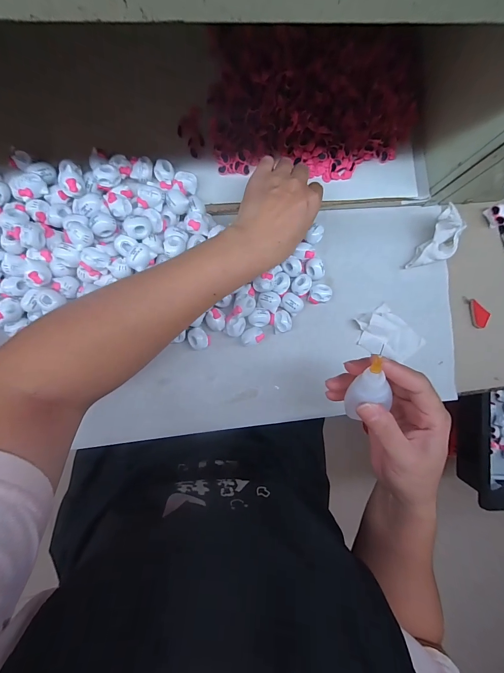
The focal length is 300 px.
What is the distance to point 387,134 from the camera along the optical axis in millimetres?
345

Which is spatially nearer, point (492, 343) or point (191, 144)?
point (191, 144)

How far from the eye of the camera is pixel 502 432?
24.26 inches

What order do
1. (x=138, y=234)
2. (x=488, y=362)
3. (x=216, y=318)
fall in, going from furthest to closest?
(x=488, y=362) > (x=216, y=318) > (x=138, y=234)

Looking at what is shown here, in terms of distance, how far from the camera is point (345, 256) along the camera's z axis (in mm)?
366

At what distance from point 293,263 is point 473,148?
20.0 centimetres

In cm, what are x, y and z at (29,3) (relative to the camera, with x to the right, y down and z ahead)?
(-9.4, -14.1, 12.9)

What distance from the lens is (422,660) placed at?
7.78 inches

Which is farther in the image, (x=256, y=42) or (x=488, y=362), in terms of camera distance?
(x=488, y=362)

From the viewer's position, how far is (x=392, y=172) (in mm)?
354

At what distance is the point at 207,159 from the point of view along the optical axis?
13.27 inches

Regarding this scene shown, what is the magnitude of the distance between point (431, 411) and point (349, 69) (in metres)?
0.36

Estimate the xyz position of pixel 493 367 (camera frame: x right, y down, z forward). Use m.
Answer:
(0.300, 0.038, 0.379)

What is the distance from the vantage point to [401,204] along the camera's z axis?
0.37 meters

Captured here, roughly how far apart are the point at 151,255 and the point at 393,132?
30.3cm

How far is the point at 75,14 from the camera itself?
5.28 inches

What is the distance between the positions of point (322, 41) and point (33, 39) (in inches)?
14.94

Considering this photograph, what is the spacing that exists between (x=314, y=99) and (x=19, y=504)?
0.43 meters

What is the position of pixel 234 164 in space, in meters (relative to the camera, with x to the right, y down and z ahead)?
(-0.019, -0.185, 0.328)

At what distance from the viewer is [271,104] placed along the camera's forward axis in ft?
1.07

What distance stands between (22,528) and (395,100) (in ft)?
1.62

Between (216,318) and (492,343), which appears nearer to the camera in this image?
(216,318)

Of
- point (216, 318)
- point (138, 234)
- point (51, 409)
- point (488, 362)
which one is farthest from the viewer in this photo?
point (488, 362)
